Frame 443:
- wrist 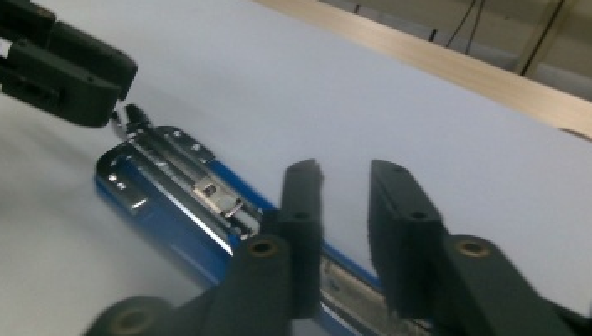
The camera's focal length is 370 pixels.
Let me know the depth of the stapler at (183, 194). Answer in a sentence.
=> The image puts the stapler at (183, 194) at a depth of 17.4 cm.
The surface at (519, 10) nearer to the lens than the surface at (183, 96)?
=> no
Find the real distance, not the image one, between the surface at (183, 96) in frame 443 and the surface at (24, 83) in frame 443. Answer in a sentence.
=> Taking depth into account, the surface at (183, 96) in frame 443 and the surface at (24, 83) in frame 443 are 12.9 cm apart.
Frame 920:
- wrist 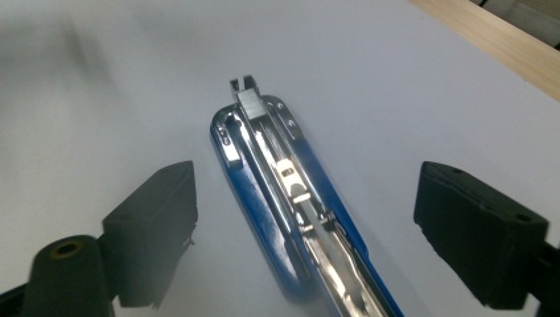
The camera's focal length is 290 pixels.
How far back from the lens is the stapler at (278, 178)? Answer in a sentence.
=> Along the camera's viewing axis, the stapler at (278, 178) is 15.3 cm out.
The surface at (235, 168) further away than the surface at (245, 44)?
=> no
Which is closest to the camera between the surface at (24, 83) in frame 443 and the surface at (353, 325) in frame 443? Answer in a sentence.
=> The nearer to the camera, of the surface at (24, 83) in frame 443 and the surface at (353, 325) in frame 443, is the surface at (353, 325) in frame 443.
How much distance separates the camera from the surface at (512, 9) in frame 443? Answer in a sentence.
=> The z-distance from the camera to the surface at (512, 9) in frame 443 is 115.0 cm.
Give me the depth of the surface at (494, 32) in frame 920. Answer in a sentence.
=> The distance from the camera to the surface at (494, 32) in frame 920 is 31.0 cm.
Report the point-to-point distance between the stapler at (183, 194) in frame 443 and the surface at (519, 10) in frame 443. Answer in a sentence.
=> Measured point to point, the stapler at (183, 194) in frame 443 and the surface at (519, 10) in frame 443 are 134.7 cm apart.
